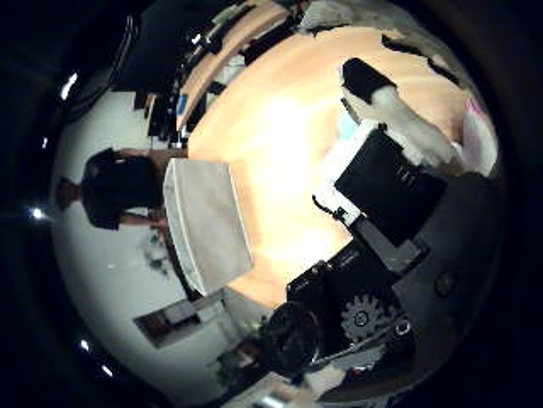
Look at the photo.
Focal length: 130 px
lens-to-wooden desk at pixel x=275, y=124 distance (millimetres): 248
